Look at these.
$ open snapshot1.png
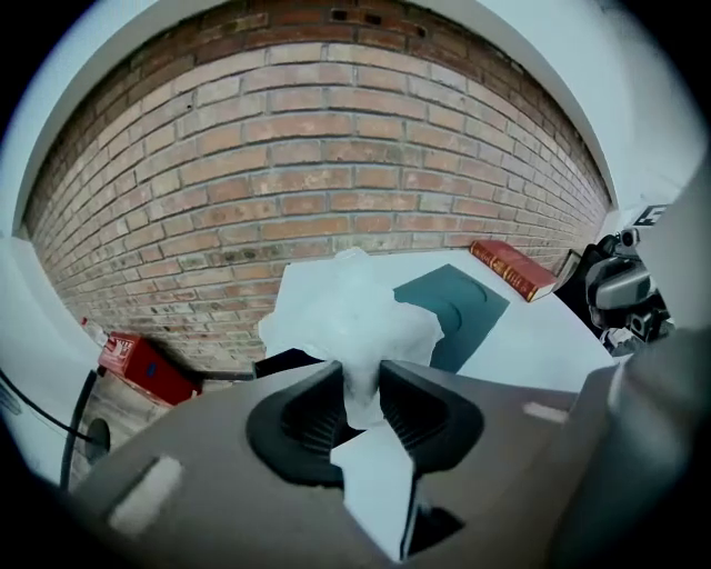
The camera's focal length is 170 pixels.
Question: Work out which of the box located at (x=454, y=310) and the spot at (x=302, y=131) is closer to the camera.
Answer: the box located at (x=454, y=310)

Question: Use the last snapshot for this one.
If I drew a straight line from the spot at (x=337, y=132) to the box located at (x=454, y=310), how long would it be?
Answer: 42.6 cm

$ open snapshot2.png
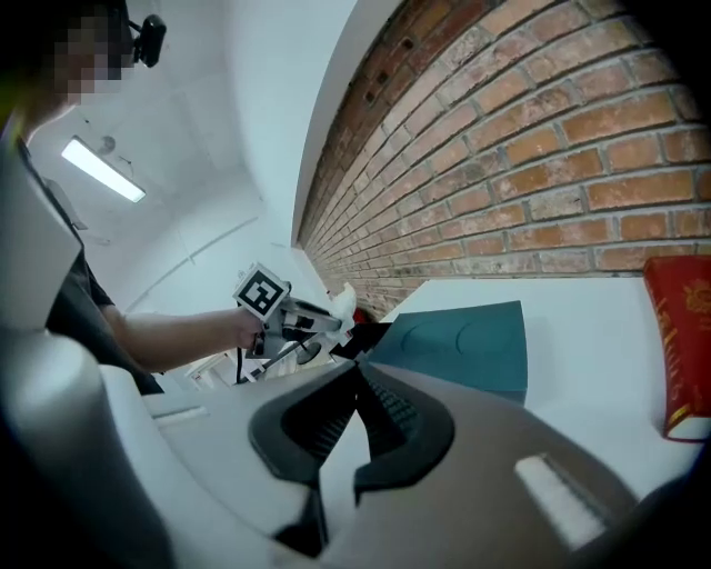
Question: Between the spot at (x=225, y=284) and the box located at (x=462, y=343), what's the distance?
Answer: 295.4 cm

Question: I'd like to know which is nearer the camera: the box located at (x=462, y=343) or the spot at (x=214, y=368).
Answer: the box located at (x=462, y=343)

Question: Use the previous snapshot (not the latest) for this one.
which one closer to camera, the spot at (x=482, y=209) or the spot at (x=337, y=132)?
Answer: the spot at (x=337, y=132)

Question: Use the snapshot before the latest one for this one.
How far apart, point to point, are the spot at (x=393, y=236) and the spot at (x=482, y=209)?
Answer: 34.8 cm

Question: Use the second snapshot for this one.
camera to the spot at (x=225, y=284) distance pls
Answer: 217.5 cm

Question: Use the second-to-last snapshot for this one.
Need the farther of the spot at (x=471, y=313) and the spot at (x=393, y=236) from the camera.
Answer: the spot at (x=393, y=236)

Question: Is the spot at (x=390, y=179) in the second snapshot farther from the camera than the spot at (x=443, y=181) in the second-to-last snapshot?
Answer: yes

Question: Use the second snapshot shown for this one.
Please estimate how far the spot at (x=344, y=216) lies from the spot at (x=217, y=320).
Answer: 81.6 cm

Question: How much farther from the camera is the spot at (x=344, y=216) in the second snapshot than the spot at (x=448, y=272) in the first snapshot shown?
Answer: 58.2 cm

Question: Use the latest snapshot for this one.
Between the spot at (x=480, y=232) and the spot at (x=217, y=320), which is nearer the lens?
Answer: the spot at (x=217, y=320)

